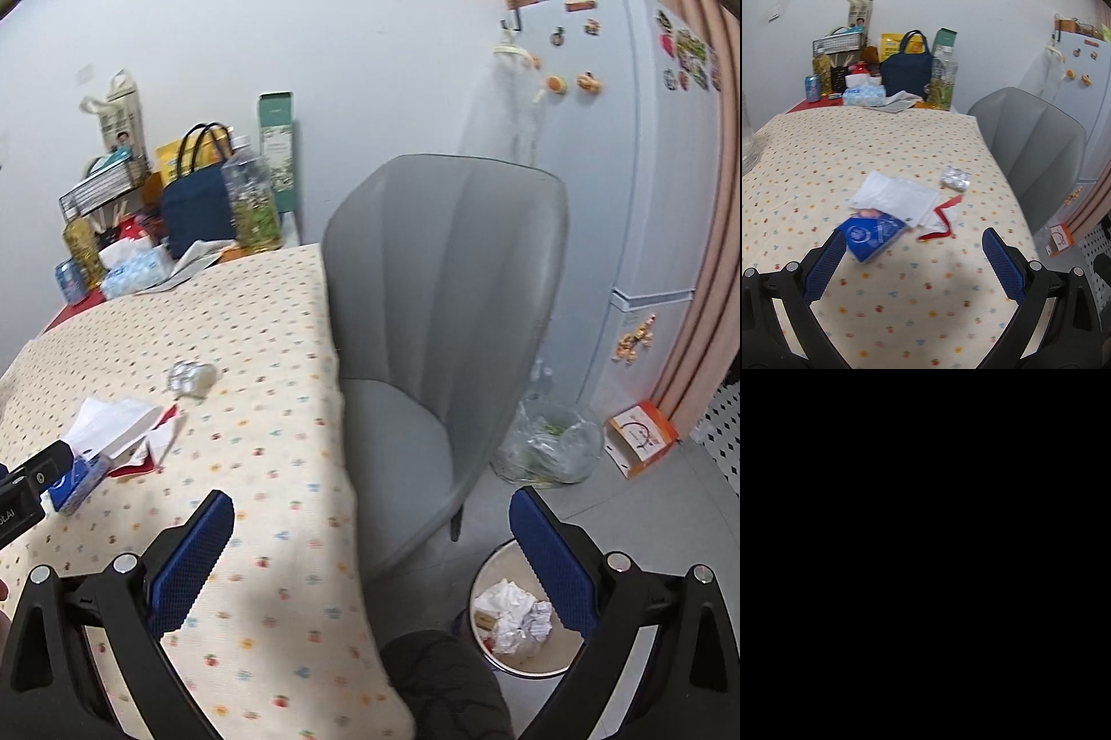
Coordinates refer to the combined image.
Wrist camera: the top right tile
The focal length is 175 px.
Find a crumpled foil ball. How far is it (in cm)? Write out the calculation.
Location: (955, 177)
Opposite edges: (942, 174), (969, 184)
Span in pixels = √((969 − 942)² + (184 − 174)²) = 29 px
Real span ≈ 4.5 cm
Depth = focal length × real span / span in pixels = 175 × 4.5 / 29 = 27.2 cm
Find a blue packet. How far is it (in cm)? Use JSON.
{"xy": [872, 237], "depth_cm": 17.8}
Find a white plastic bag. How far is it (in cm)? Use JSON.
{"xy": [897, 197], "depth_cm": 21.4}
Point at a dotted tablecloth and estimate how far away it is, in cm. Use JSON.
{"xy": [800, 176], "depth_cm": 25.9}
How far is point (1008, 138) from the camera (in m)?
0.566
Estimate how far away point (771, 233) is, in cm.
17.2
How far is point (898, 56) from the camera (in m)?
0.522
